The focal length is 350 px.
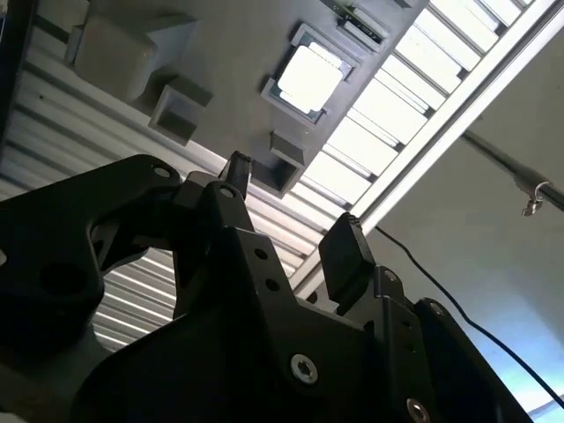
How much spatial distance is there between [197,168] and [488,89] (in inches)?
10.86

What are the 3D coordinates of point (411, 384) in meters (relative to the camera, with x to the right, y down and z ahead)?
(0.027, 0.036, 0.071)

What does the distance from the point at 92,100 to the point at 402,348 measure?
1.068 feet

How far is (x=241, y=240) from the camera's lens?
0.283 feet

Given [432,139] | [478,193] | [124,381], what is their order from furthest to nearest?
[478,193]
[432,139]
[124,381]

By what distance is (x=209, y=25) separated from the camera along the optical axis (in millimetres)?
272

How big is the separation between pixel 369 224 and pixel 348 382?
1.041 feet

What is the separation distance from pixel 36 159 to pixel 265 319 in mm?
361

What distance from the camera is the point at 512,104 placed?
113.2cm

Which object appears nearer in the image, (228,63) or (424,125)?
(228,63)

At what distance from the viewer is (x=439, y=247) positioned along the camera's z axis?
144.9 centimetres

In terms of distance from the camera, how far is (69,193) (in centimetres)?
7.9

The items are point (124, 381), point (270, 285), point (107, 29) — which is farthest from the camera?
point (107, 29)

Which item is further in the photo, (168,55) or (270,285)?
(168,55)

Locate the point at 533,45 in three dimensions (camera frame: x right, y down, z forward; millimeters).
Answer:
(209, -137, 285)

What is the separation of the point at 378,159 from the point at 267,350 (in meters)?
0.304

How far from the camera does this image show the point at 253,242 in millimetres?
88

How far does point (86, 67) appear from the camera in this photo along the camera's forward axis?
15.7cm

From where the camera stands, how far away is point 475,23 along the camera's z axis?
0.917 ft

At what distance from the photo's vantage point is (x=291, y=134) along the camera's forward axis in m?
0.319

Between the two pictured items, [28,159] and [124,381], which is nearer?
[124,381]

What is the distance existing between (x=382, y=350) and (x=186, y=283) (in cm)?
5.5

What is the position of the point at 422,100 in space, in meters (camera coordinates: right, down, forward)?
(0.127, -0.099, 0.312)
